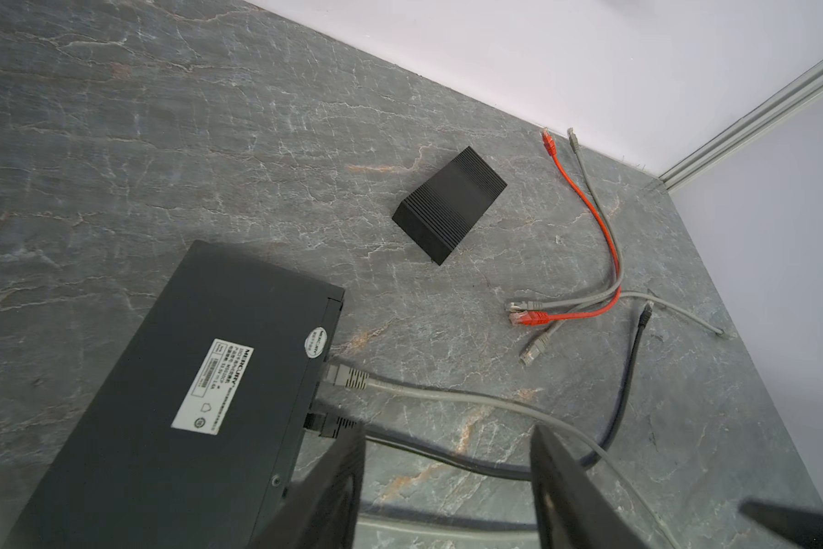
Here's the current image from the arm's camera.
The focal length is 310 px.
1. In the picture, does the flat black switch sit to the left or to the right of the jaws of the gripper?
Left
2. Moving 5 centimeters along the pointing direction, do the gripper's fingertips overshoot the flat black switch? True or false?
False
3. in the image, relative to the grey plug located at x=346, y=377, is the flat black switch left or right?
Left
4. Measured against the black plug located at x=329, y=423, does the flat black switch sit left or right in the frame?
Left
